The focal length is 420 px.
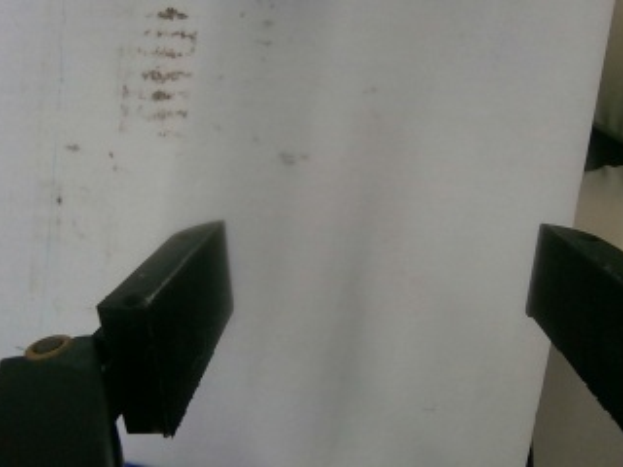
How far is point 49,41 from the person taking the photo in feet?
0.82

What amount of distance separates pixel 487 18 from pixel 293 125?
120 millimetres

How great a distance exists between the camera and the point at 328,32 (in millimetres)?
231

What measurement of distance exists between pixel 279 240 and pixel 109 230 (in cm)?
10.0

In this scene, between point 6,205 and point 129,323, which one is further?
point 6,205

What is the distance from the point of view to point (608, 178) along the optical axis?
374mm

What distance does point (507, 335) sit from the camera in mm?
231

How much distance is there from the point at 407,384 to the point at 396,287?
5.7 cm

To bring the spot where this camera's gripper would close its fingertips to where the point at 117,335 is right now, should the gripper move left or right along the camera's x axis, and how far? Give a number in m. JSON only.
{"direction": "left", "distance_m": 0.048}

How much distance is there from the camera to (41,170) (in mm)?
256

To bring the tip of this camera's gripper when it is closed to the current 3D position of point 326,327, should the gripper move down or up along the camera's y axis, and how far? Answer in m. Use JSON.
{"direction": "down", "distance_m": 0.046}

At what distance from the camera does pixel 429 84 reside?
22.7cm

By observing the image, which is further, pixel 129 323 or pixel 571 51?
pixel 571 51

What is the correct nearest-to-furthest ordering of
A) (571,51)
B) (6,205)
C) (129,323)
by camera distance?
(129,323)
(571,51)
(6,205)

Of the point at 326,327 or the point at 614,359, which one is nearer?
the point at 614,359

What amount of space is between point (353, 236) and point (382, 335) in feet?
0.19

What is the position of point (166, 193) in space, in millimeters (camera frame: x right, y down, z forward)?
(-82, -23, 248)

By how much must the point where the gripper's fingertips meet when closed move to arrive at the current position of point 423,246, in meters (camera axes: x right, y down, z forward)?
(0.046, 0.000, 0.120)

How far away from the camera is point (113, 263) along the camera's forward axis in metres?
0.25

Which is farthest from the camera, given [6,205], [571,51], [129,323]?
[6,205]

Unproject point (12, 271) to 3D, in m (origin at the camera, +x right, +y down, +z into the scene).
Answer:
(-0.177, 0.023, 0.262)

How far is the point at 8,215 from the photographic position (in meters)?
0.26

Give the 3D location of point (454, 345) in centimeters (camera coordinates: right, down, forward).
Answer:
(8.1, 6.3, 23.4)

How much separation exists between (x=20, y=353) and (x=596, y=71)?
368mm

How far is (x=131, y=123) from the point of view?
24.8cm

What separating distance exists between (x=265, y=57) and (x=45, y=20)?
0.13 meters

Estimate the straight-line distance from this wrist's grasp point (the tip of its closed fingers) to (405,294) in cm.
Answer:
13.1
